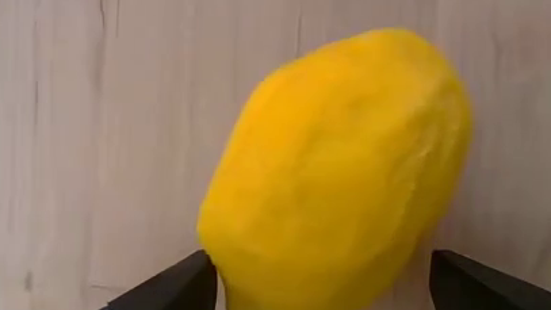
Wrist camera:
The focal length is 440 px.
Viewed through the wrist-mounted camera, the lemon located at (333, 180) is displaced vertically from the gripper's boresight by 3.0 cm up.
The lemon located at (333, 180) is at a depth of 8.4 cm.
